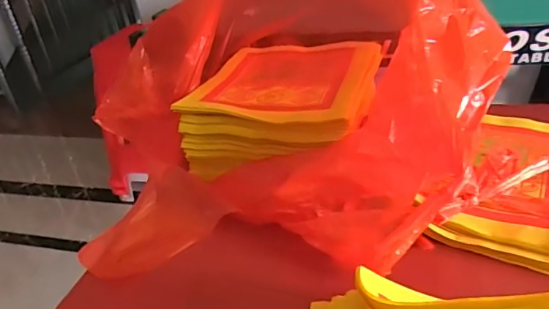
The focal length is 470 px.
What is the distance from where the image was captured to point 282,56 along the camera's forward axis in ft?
2.430

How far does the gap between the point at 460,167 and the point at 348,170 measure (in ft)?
0.387

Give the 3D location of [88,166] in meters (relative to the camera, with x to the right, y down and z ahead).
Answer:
(-0.973, 0.063, 2.436)

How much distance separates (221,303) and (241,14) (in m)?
0.512

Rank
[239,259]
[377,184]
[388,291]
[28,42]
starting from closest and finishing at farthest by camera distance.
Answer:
[388,291]
[377,184]
[239,259]
[28,42]

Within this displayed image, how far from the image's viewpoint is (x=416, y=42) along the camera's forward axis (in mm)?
452

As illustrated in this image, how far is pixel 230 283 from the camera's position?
0.522 metres

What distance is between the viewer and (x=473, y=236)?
1.612 feet

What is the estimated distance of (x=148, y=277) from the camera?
533 mm

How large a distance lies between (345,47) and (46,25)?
2208 millimetres

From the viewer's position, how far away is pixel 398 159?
0.467 metres

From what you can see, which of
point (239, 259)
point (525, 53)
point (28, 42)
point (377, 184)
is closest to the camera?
point (377, 184)

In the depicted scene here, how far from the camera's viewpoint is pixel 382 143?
0.472 metres

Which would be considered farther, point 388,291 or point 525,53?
point 525,53

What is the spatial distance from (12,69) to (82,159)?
58.4 centimetres

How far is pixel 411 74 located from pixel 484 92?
124 millimetres

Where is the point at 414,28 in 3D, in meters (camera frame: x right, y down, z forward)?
(0.135, -0.121, 0.451)

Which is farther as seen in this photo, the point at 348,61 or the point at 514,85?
the point at 514,85

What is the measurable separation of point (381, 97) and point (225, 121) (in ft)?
0.711

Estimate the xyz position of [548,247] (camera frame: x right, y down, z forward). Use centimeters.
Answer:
(27.0, 9.2, 45.9)

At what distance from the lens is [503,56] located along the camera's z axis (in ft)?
1.694

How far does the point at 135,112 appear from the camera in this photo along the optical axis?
26.09 inches

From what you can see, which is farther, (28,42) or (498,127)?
(28,42)
